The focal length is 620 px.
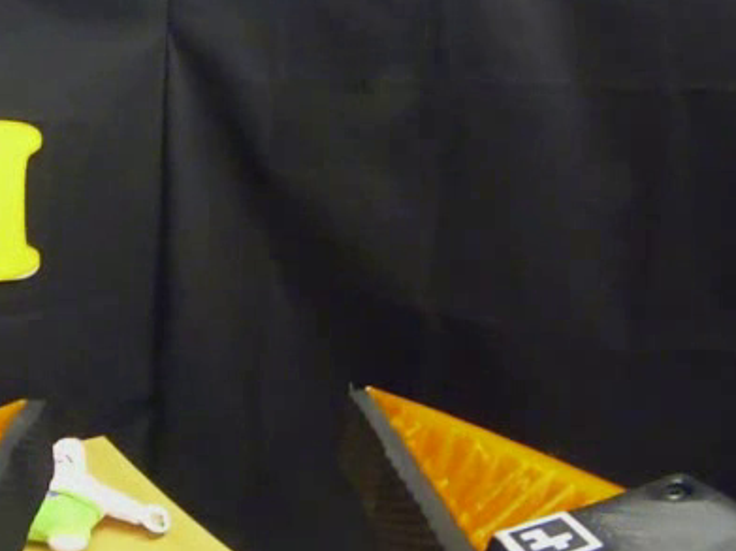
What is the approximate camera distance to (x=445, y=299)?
86.6 centimetres

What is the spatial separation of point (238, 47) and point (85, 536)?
91.4 cm

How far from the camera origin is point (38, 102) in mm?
866

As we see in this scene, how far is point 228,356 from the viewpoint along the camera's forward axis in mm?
1178

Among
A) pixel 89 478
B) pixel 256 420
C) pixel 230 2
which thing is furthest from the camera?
pixel 256 420

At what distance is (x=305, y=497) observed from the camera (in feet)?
3.681

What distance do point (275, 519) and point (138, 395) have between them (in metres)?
0.427

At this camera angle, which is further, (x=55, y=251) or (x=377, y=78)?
(x=55, y=251)

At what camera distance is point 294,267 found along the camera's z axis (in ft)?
3.364

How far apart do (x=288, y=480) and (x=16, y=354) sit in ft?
1.903

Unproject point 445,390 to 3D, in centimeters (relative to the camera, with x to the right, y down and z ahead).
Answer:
(11.9, 19.4, 89.6)

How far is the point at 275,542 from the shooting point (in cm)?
120.4

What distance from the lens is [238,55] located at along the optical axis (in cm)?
98.9

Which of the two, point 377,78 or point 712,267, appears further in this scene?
point 377,78

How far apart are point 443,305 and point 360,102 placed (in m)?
0.355

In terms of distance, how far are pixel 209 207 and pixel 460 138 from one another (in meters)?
0.535

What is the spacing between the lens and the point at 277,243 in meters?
1.037

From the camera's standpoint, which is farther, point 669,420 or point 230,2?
point 230,2

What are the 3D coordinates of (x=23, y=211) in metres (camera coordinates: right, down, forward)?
(-0.568, -0.106, 0.908)

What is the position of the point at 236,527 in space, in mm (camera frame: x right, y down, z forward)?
(-246, 665, 1276)

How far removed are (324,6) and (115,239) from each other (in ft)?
2.026

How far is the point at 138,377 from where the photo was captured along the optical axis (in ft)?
4.041

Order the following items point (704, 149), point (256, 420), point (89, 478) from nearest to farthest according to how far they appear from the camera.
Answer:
point (704, 149) < point (89, 478) < point (256, 420)
